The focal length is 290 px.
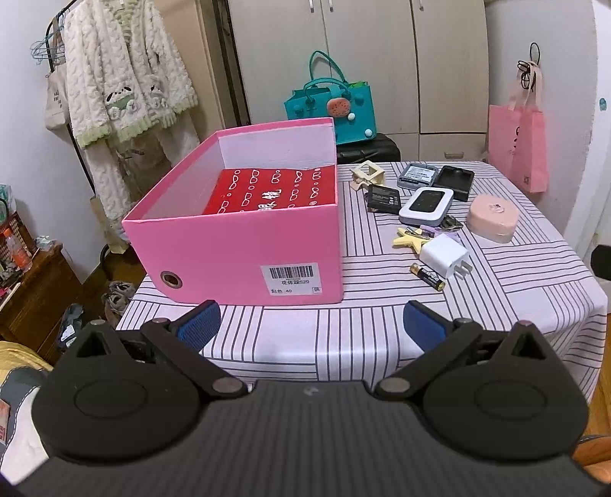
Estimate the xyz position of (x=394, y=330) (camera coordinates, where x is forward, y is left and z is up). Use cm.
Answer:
(24.2, -7.7, -8.5)

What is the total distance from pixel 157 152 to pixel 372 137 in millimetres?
1040

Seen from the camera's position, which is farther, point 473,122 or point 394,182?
point 473,122

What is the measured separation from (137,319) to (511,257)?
1.499 ft

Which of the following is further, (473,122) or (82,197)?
(82,197)

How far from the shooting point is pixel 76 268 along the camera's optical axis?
1180mm

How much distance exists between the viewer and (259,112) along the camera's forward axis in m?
1.11

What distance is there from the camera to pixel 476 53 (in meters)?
0.88

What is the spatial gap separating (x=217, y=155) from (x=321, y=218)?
1.088 ft

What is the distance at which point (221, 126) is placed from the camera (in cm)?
126.0

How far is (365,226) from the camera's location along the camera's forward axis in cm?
37.7

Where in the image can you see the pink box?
(244, 244)

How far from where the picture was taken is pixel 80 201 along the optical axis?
3.963 feet

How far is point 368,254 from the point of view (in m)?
0.33

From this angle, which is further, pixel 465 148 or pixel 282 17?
pixel 465 148

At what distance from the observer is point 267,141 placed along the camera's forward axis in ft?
1.54

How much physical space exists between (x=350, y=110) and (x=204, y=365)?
98.9 centimetres

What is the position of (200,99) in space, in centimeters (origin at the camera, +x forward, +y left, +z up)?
(116.7, 51.1, 64.8)
